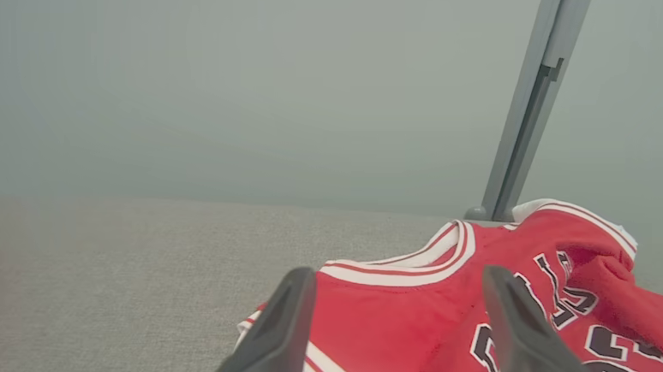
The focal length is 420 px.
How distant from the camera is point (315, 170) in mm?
692

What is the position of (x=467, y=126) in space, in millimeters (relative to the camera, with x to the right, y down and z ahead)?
(212, -93, 653)

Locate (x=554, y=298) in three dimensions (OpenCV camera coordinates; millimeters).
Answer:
(155, 78, 272)

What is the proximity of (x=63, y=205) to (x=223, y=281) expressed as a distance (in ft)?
0.630

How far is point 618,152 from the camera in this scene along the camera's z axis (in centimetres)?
66.2

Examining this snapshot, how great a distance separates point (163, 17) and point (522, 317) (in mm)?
615

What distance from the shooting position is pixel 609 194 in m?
0.704

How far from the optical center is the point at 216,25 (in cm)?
59.2

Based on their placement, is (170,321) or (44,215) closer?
(170,321)

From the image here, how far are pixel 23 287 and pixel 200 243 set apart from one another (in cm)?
11.5

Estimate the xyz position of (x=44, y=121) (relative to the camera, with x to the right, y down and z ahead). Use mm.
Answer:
(-395, -89, 659)

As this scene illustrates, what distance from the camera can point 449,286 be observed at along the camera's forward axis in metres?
0.301

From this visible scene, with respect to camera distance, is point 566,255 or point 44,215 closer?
point 566,255

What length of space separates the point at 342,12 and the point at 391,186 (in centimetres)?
27.2

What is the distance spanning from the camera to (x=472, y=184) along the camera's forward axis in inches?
27.61

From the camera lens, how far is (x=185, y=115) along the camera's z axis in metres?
0.652

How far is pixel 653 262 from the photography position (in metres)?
0.371

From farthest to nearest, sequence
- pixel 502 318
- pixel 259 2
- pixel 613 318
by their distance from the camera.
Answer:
pixel 259 2
pixel 613 318
pixel 502 318

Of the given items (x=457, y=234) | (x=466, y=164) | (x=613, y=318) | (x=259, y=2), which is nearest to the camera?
(x=613, y=318)

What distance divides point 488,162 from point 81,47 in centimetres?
59.8

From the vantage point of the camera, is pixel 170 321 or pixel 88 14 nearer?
pixel 170 321

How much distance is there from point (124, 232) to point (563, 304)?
1.145 feet

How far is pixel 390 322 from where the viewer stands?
26.4cm
